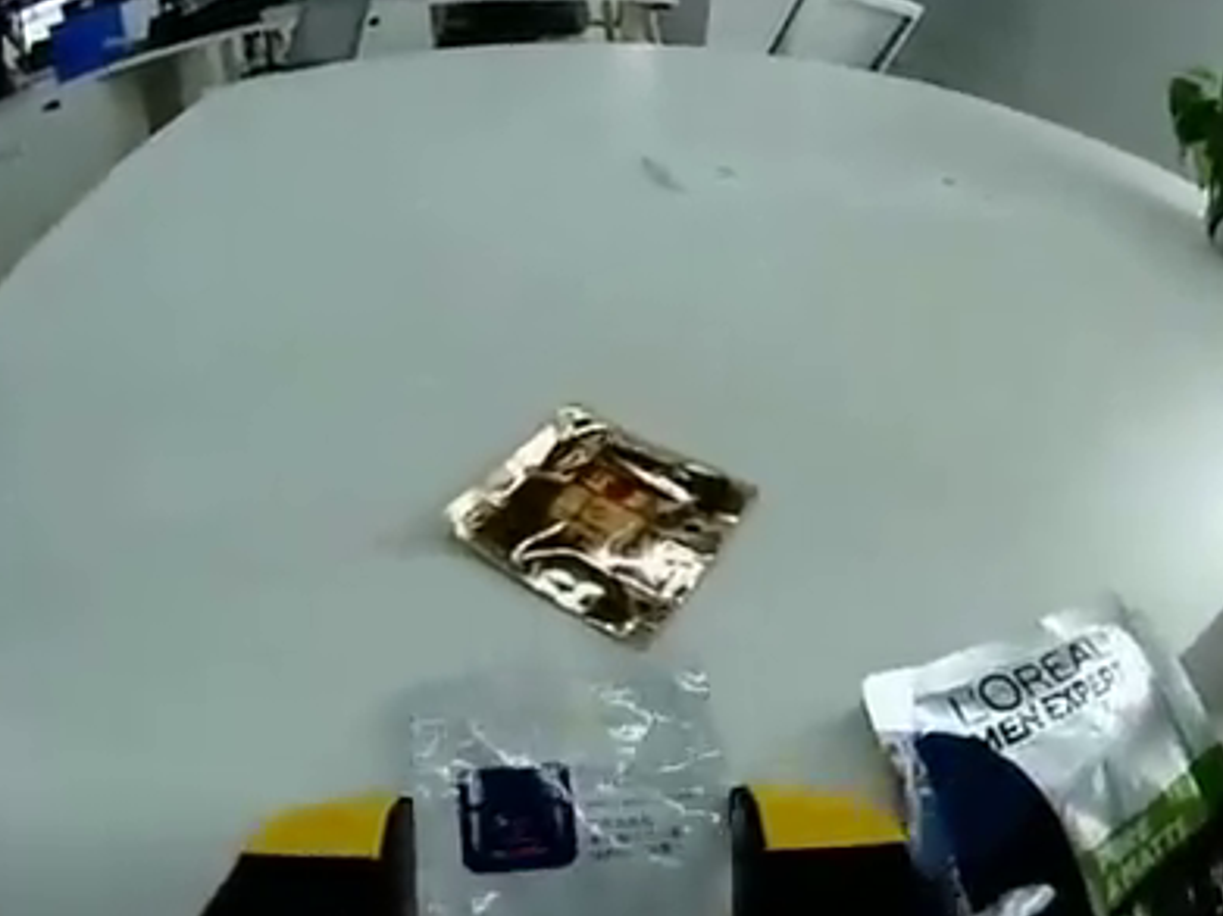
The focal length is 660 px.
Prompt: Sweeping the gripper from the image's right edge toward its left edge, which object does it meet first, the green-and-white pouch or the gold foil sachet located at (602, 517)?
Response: The green-and-white pouch.

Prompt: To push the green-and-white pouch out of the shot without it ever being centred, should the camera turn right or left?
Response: Left.

